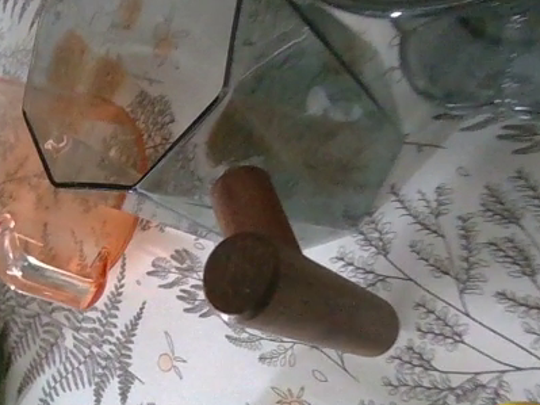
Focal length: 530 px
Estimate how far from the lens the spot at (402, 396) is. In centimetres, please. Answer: approx. 17.5 cm
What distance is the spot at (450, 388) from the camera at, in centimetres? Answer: approx. 16.9 cm
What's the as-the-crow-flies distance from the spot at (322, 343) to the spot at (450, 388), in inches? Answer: approx. 2.4 in
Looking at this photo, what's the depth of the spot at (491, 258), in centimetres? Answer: approx. 17.0 cm
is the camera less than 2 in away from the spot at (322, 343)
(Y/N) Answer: N
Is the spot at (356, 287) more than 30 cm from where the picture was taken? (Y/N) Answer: N
